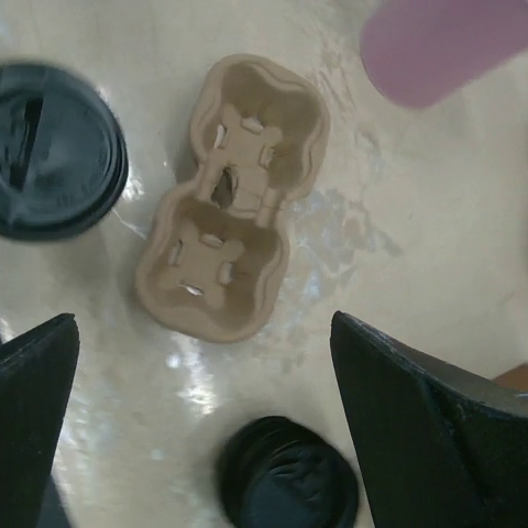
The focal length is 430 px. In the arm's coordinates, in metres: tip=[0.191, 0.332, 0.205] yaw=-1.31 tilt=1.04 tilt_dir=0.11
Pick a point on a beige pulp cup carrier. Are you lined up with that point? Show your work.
Beige pulp cup carrier: pixel (212, 266)
Going straight down, the gripper lands at: (146, 329)
Offset right in the picture ≈ 0.051 m
Offset up in the picture ≈ 0.049 m
Picture right, in the arm's axes = (cos(yaw), sin(yaw)) = (cos(-1.31), sin(-1.31)) = (0.258, -0.966)
Picture up, in the arm's axes = (-sin(yaw), cos(yaw)) = (0.966, 0.258)
Move = offset right × picture right + offset up × picture up = 0.051 × (0.258, -0.966) + 0.049 × (0.966, 0.258) = (0.060, -0.037) m
Target = tip + move = (0.191, 0.332) + (0.060, -0.037) = (0.251, 0.295) m
Length of the move = √(0.060² + (-0.037)²) = 0.070 m
Lined up (within 0.02 m)? 0.070 ≥ 0.02, so no
